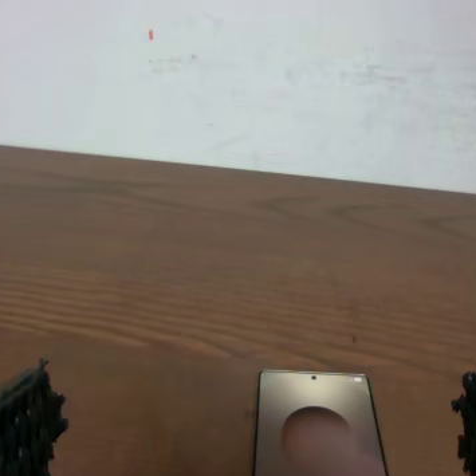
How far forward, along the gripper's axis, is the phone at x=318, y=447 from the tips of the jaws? Looks like 11.1 cm.
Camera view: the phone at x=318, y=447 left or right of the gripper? Going by the photo, right.
